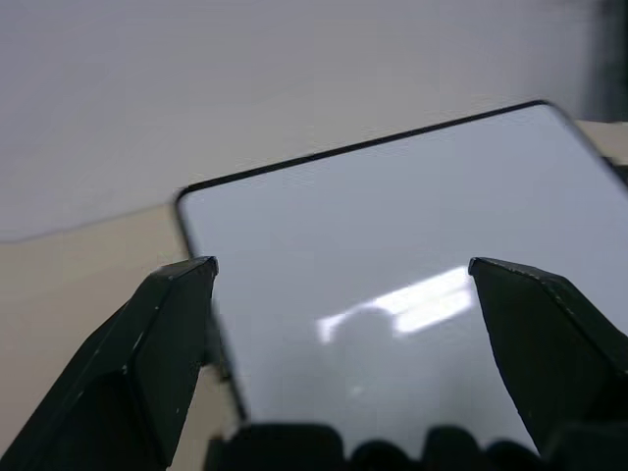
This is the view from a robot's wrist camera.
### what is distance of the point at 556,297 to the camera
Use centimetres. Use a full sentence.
The point at 556,297 is at a depth of 7.2 centimetres.

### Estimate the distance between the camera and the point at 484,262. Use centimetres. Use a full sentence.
The point at 484,262 is at a depth of 10.0 centimetres.

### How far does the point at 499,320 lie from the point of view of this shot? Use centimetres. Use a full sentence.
The point at 499,320 appears at a camera distance of 9.1 centimetres.

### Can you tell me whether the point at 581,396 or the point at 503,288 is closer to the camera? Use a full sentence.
From the camera's viewpoint, the closer of the point at 581,396 and the point at 503,288 is the point at 581,396.

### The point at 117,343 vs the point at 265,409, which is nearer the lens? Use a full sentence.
Weighing the point at 117,343 against the point at 265,409 for camera distance, the nearer is the point at 117,343.

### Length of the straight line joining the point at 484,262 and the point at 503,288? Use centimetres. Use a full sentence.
Between the point at 484,262 and the point at 503,288, the distance is 1.2 centimetres.

